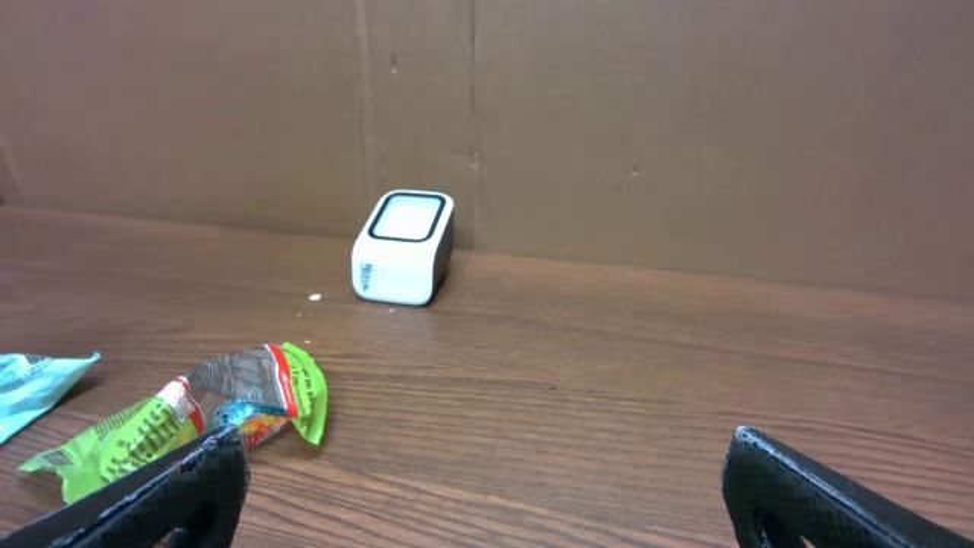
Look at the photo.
the green bag at x=181, y=419 distance from fingertips = 27 cm
fingertip approach offset of the scanner at x=405, y=248 = 40 cm
fingertip plane to the teal packet at x=37, y=387 = 22 cm
the teal packet at x=37, y=387 offset from gripper (L/R) = left by 34 cm
